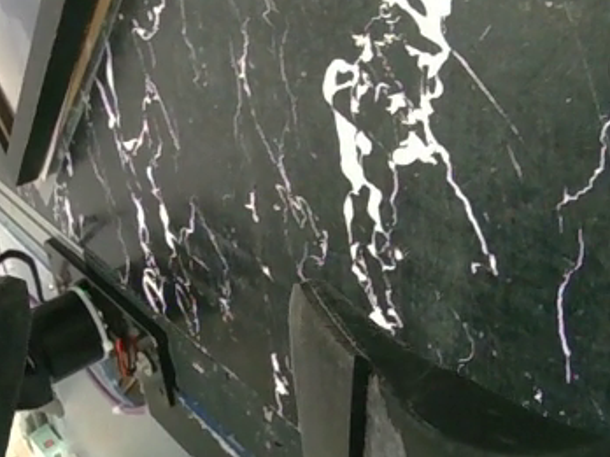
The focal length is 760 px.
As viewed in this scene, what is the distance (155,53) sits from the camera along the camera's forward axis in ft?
1.217

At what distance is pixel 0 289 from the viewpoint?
0.419ft

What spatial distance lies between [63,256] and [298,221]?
0.357 meters

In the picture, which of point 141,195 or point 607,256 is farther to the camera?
point 141,195

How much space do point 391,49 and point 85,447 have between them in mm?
773

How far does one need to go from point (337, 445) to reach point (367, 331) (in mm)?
17

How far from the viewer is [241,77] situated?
32.1 centimetres

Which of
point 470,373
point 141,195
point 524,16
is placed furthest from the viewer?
point 141,195

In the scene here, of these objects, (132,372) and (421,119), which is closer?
(421,119)

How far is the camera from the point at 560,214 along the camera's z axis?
227 millimetres

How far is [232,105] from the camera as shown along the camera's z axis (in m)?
0.336

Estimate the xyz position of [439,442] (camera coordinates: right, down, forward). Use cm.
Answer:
(1.1, 1.8, 6.8)

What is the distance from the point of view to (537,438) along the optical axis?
0.241 feet

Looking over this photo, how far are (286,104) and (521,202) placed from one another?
10.7 centimetres

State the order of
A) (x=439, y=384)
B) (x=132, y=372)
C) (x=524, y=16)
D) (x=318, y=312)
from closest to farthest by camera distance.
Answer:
1. (x=439, y=384)
2. (x=318, y=312)
3. (x=524, y=16)
4. (x=132, y=372)

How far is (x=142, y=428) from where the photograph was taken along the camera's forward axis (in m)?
0.659

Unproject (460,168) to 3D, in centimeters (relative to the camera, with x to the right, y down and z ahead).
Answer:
(4.8, -1.9, 24.8)

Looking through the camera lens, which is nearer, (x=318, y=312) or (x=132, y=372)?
(x=318, y=312)

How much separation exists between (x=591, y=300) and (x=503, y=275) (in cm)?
2.9

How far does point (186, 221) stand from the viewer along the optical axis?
16.52 inches

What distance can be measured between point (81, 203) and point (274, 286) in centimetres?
23.5

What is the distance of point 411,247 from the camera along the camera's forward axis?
28.3cm

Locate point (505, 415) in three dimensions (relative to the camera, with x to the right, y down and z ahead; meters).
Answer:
(0.020, 0.019, 0.082)
